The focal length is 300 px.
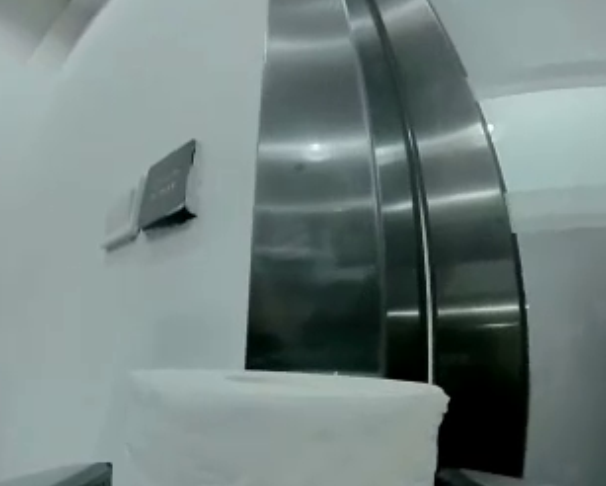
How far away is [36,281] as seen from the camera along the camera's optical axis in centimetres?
51.5

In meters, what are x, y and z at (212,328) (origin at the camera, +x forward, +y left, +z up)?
(0.231, 0.075, -0.069)

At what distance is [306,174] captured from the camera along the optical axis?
7.10 inches

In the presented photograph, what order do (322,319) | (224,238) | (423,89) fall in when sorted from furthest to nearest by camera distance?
(423,89), (224,238), (322,319)

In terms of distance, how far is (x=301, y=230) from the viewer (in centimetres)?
16.8

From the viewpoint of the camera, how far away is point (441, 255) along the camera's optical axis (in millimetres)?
328

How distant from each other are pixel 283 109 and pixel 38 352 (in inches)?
23.46

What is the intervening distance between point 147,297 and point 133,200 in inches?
5.68

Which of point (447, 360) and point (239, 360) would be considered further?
point (447, 360)

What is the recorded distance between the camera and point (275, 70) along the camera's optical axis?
0.237 m

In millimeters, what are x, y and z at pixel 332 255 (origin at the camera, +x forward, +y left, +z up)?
(154, -15, -6)

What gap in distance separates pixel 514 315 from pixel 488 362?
0.187ft

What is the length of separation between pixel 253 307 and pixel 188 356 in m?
0.117

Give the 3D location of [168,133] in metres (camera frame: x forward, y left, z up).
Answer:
(0.395, 0.178, 0.158)

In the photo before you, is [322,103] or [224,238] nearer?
[322,103]

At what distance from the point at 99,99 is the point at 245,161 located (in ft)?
2.134

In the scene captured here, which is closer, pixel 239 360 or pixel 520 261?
pixel 239 360

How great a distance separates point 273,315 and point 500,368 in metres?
0.258

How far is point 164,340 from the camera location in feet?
0.842

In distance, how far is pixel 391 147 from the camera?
37.4 centimetres

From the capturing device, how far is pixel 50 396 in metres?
0.347

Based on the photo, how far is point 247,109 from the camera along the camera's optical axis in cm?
31.7

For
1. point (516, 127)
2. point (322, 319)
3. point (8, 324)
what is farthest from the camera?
point (8, 324)
